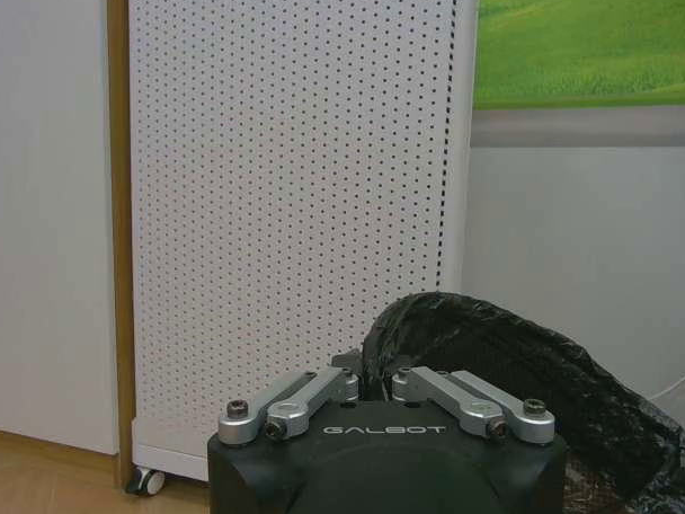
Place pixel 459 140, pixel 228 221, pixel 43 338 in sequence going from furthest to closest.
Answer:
pixel 43 338, pixel 228 221, pixel 459 140

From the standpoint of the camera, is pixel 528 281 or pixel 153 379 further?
pixel 528 281

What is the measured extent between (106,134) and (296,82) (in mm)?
333

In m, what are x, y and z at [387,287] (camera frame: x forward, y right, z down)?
(0.629, 0.063, 0.044)

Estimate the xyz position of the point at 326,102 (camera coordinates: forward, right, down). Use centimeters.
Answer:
(62.9, -2.3, -21.8)

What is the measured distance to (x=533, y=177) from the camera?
993 mm

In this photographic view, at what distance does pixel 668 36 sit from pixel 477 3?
0.580m

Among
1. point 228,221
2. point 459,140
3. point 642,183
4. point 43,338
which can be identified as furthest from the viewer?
point 642,183

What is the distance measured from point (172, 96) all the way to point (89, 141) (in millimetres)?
164

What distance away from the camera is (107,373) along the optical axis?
2.540 ft

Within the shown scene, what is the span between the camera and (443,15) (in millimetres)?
575

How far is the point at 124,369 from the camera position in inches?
30.59

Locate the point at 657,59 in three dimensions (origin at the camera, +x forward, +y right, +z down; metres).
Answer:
(0.906, 0.650, -0.408)

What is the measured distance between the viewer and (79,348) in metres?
0.784

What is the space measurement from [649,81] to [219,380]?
103.1cm

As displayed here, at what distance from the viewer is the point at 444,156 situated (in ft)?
1.943

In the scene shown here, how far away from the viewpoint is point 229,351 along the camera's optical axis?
715 millimetres

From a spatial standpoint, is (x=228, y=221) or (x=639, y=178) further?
(x=639, y=178)

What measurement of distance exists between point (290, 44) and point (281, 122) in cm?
10.9

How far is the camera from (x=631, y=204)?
943mm

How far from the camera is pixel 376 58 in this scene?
603 millimetres

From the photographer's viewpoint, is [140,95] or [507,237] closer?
[140,95]

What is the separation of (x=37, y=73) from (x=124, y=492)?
74.0cm
